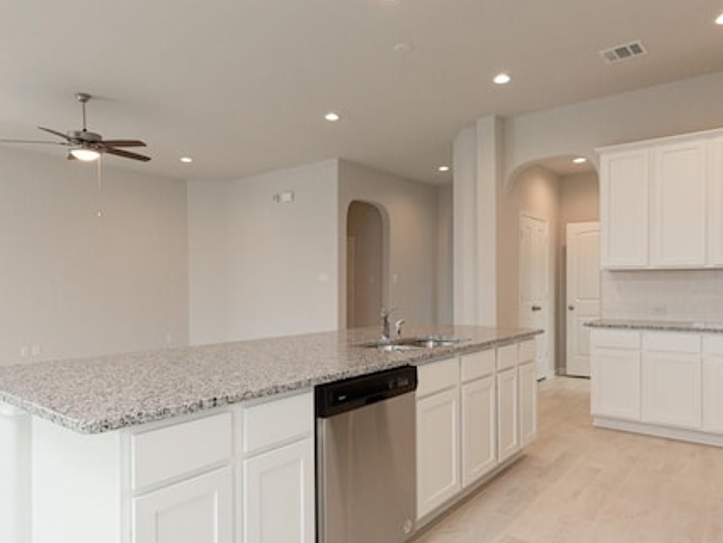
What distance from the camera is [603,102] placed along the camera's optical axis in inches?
184

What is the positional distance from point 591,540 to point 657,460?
1.44 meters

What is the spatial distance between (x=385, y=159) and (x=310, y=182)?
1145 millimetres

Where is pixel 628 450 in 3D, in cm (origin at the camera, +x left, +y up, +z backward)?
(-203, -135, -364)

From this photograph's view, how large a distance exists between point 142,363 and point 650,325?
3.73 m

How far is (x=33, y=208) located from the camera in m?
6.87

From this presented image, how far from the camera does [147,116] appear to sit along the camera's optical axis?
5.39 meters

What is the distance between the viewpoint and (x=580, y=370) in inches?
259

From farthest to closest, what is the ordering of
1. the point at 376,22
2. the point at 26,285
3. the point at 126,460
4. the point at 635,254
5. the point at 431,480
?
the point at 26,285
the point at 635,254
the point at 376,22
the point at 431,480
the point at 126,460

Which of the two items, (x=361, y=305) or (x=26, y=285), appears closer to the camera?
(x=26, y=285)

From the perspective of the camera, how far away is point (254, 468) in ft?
5.39

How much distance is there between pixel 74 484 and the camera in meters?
1.48

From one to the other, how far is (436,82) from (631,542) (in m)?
3.64

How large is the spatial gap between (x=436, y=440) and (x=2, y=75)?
449 centimetres

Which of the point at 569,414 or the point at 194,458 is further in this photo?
the point at 569,414

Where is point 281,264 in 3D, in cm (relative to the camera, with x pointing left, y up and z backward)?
(120, 9, -783)

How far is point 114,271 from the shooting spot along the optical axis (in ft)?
25.0

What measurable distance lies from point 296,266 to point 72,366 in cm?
555

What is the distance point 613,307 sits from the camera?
461 cm

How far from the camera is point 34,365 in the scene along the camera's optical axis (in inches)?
84.3

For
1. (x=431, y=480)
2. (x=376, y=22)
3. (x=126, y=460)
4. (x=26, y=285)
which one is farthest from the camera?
(x=26, y=285)

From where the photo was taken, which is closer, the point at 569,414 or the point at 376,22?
the point at 376,22

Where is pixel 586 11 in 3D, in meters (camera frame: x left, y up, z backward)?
(-1.44, 1.65, -3.20)
